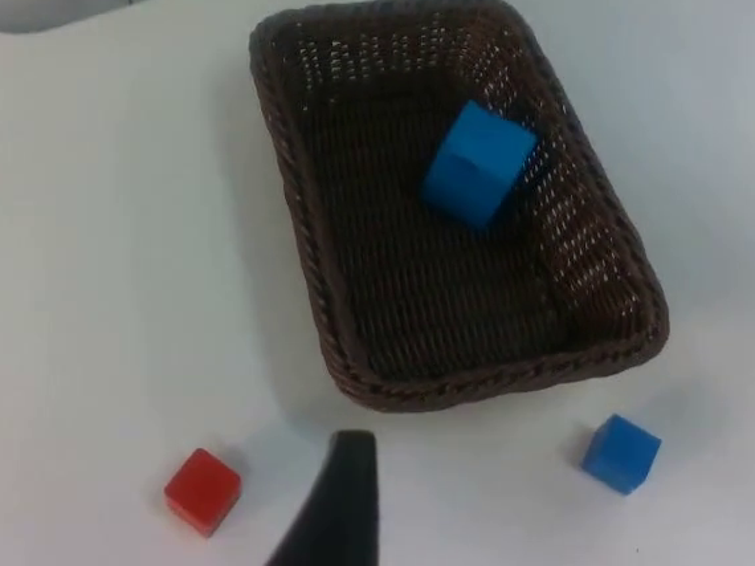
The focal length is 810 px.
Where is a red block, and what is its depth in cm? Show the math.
Position in the image: (203, 492)
Edge pixels: (178, 472), (229, 511)
Size in the image = sqrt((229 - 178)^2 + (511 - 472)^2) = 64 px
Physical size: about 3.2 cm
Distance from the camera = focal length * physical size / size in the image = 810 * 3.2 / 64 = 40.5 cm
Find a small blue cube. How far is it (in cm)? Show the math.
Position in the image: (620, 453)
Edge pixels: (605, 481), (637, 427)
Size in the image = sqrt((637 - 605)^2 + (481 - 427)^2) = 63 px
Physical size: about 3.5 cm
Distance from the camera = focal length * physical size / size in the image = 810 * 3.5 / 63 = 45.0 cm
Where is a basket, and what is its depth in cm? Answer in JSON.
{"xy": [439, 314], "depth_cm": 50.0}
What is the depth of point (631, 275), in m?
0.460
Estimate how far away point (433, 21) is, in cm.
57.2
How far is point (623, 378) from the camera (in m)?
0.503
